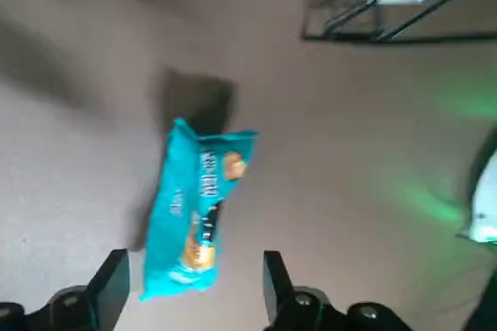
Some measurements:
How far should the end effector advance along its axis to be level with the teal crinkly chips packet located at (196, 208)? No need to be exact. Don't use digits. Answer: Four centimetres.
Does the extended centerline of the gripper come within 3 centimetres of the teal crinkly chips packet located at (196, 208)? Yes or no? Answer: Yes.
